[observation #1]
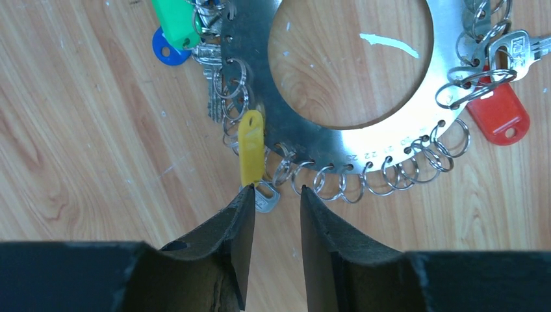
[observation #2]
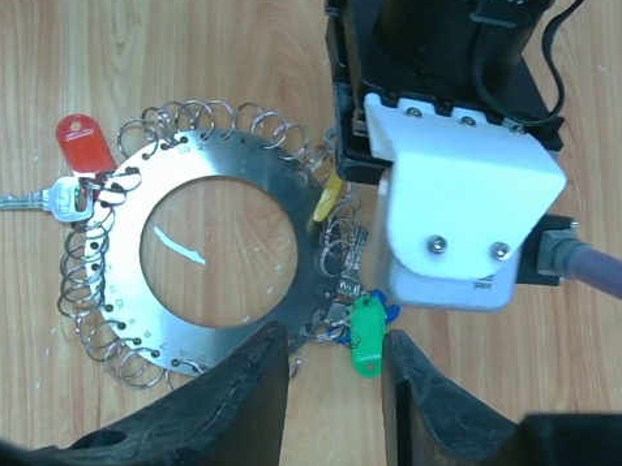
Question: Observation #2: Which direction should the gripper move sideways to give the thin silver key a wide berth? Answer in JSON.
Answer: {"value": "right"}

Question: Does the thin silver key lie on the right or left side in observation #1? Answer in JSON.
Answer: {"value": "right"}

